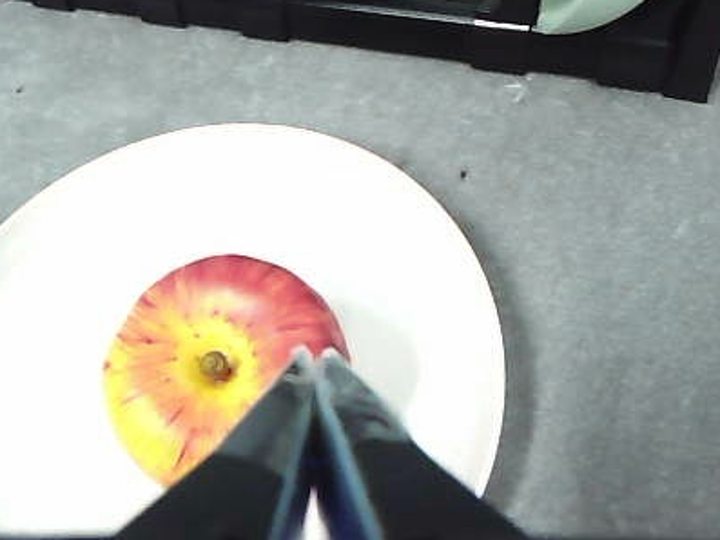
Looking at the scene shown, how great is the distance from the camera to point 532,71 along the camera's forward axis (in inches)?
13.39

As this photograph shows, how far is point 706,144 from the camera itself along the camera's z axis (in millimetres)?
311

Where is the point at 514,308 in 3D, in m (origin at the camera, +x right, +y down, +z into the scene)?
(0.053, 0.013, 0.288)

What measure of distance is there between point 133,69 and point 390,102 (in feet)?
0.412

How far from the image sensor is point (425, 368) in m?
0.276

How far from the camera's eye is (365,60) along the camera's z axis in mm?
358

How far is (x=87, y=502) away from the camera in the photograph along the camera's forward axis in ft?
0.879

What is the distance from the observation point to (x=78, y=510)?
26.7 cm

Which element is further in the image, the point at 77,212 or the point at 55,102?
the point at 55,102

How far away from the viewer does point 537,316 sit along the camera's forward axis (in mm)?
285

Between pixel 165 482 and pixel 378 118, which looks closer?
pixel 165 482

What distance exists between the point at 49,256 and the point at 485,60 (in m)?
0.193

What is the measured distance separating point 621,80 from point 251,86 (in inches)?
6.11

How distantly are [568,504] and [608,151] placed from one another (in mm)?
135

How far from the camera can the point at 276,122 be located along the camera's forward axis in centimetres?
34.7

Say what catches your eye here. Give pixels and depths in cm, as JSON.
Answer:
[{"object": "apple", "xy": [207, 388], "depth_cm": 21.9}]

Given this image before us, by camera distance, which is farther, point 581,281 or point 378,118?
point 378,118

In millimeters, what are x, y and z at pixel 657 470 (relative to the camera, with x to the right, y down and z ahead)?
(88, 59, 254)
